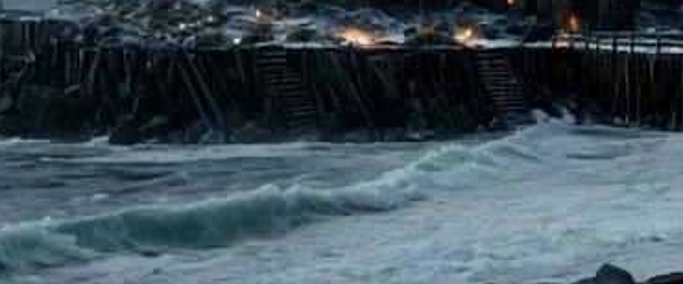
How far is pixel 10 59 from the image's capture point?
5526cm

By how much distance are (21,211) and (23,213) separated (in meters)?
0.36

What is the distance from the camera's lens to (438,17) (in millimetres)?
59133

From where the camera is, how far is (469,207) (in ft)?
89.1

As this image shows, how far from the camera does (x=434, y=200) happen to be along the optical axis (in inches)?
1125

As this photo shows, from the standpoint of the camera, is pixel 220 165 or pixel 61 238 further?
pixel 220 165

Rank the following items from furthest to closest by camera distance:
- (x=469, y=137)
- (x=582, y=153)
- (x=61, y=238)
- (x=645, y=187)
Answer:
(x=469, y=137)
(x=582, y=153)
(x=645, y=187)
(x=61, y=238)

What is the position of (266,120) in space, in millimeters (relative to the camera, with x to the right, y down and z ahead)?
(-2972, -852, 45807)

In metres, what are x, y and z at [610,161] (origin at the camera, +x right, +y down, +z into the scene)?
(8.50, 0.61, 36.12)

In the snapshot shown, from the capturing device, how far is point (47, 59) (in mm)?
51284

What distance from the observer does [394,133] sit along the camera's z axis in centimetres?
4547

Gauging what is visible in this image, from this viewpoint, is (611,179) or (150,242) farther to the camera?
(611,179)

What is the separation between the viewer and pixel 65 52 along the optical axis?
50961 mm

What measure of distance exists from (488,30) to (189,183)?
26018 millimetres

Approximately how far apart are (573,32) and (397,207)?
31.9 m

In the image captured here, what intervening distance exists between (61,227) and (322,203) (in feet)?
21.6

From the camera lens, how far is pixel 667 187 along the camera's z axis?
29361 mm

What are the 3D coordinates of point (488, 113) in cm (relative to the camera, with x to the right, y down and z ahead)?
(619, -121, 4815)

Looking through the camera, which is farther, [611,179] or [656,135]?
[656,135]

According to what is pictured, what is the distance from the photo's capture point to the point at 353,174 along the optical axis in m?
35.0

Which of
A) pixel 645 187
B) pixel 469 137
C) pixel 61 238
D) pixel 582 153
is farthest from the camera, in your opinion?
pixel 469 137

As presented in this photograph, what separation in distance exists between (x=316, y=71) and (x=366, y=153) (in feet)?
26.5

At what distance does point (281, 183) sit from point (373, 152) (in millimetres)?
8126
